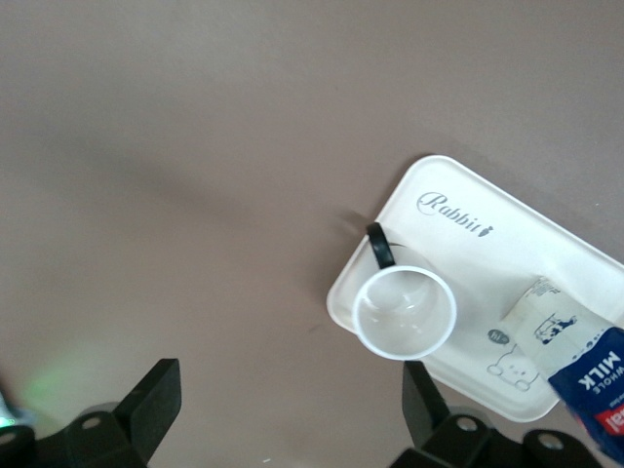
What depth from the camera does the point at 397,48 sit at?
37.1cm

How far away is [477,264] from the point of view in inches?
16.57

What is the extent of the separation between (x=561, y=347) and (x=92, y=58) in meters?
0.533

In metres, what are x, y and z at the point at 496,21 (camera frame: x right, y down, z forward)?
(0.175, -0.208, 0.360)

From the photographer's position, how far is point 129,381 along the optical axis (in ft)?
1.605

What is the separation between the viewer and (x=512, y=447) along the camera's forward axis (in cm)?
10.1

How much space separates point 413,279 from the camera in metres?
0.425

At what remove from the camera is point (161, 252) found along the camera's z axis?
0.440 m

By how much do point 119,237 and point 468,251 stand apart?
1.307ft

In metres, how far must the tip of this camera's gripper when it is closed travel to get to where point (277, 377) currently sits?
0.334

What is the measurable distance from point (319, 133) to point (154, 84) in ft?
0.588

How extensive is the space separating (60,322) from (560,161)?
610 mm

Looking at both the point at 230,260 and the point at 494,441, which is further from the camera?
the point at 230,260

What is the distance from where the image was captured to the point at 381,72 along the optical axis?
37.7cm

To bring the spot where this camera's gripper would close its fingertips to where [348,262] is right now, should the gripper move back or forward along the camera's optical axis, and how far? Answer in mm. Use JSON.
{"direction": "forward", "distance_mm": 256}

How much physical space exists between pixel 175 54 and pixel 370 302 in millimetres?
337

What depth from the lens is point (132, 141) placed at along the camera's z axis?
408 millimetres

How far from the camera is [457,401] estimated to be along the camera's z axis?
1.549 feet

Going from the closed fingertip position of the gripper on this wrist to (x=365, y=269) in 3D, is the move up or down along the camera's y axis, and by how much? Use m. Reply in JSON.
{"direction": "up", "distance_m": 0.027}

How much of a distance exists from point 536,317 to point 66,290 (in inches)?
21.13

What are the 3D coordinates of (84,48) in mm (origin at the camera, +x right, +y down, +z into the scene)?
(-238, -196, 386)

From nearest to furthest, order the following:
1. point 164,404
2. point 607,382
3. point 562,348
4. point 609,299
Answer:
1. point 164,404
2. point 607,382
3. point 562,348
4. point 609,299

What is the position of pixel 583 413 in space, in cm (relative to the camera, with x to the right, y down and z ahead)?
(20.3, 13.3, 28.4)

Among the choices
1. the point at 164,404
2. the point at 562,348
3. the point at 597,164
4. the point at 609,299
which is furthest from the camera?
the point at 609,299

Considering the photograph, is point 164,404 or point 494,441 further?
point 164,404

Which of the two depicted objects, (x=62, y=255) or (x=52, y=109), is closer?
(x=52, y=109)

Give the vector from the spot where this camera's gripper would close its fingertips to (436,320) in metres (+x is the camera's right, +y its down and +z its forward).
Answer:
(0.132, 0.020, 0.213)
